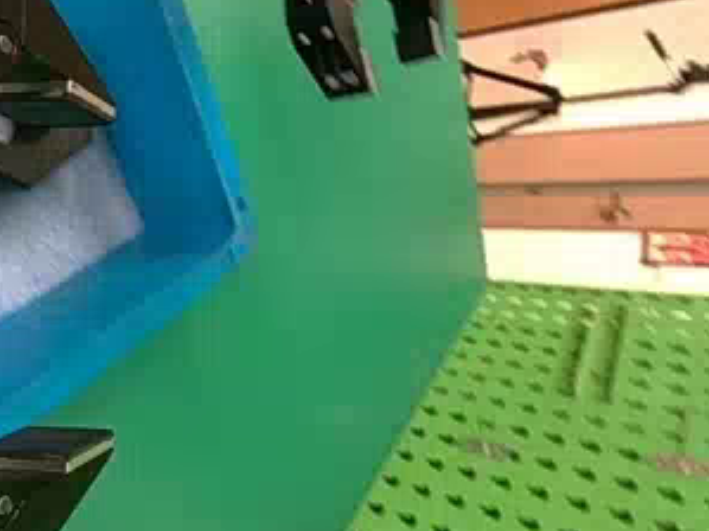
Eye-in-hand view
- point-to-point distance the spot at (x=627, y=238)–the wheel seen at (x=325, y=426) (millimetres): no wheel in view
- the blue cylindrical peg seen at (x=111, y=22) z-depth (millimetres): no blue cylindrical peg in this image
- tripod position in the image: (x=553, y=98)
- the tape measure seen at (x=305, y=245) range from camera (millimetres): not found
